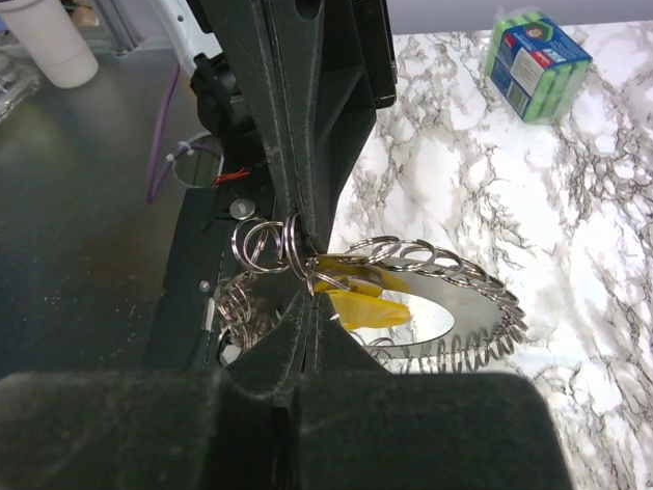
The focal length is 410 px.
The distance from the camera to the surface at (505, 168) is 48.4 cm.
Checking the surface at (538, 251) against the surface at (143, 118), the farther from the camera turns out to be the surface at (143, 118).
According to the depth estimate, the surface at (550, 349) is 37.0 cm from the camera.
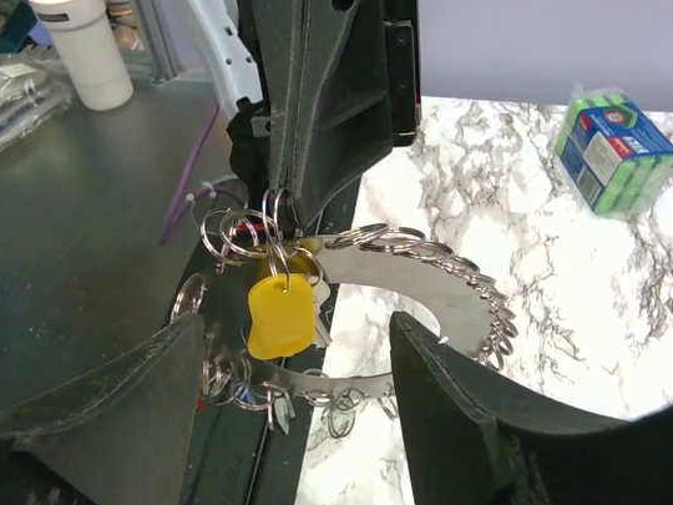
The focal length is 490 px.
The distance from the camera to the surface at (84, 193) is 59.1 cm.
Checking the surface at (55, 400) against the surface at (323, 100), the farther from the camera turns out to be the surface at (323, 100).
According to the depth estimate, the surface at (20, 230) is 55.5 cm from the camera.
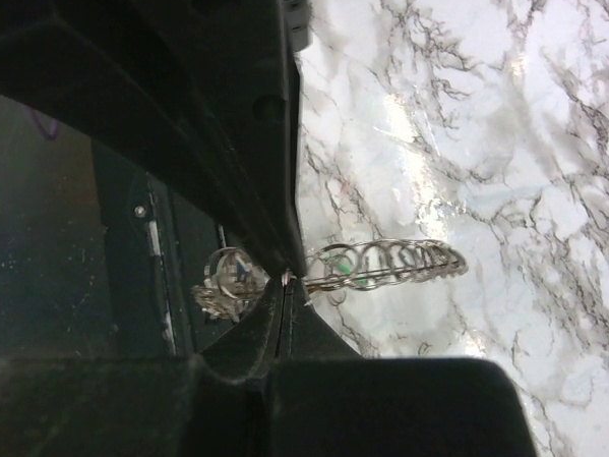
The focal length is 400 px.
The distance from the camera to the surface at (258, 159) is 10.4 cm.
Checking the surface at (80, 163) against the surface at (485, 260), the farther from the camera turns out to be the surface at (80, 163).
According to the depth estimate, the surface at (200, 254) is 38.6 cm from the camera.
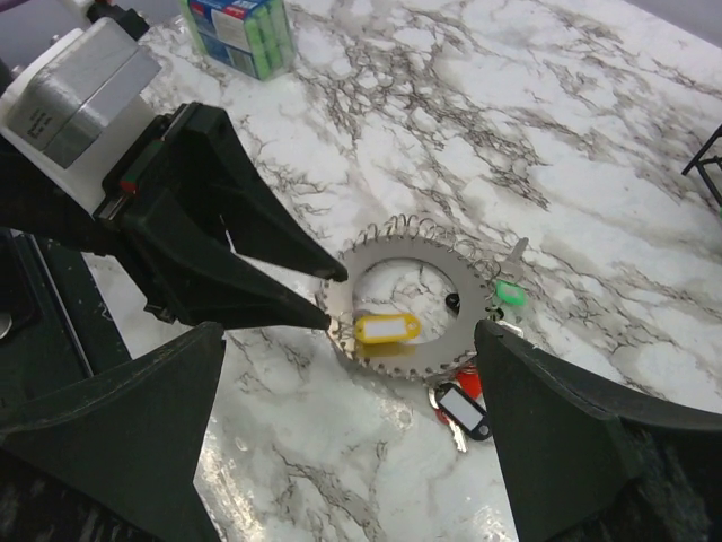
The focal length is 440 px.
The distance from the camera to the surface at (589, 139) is 45.2 cm.
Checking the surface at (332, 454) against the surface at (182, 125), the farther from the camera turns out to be the surface at (332, 454).
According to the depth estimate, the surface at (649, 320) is 35.4 cm from the camera.
